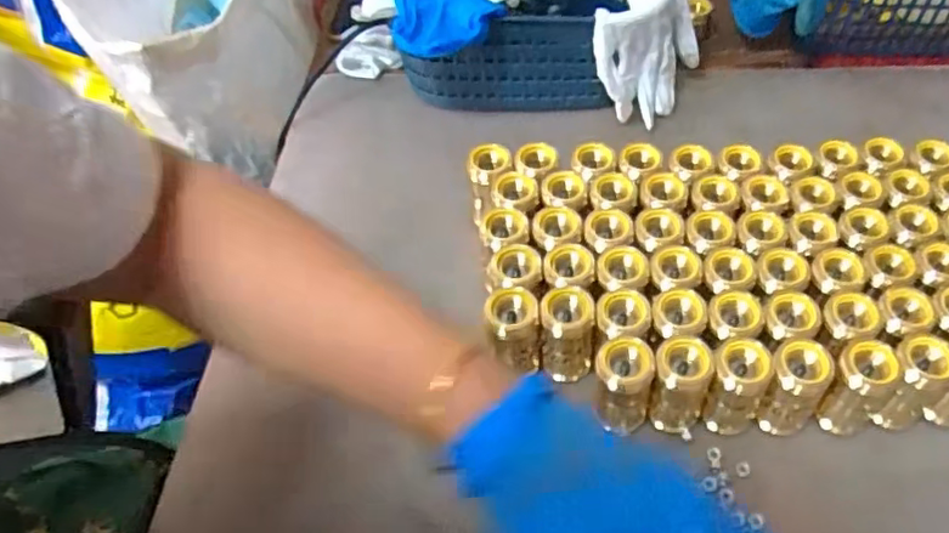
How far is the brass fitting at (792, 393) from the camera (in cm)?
39.6
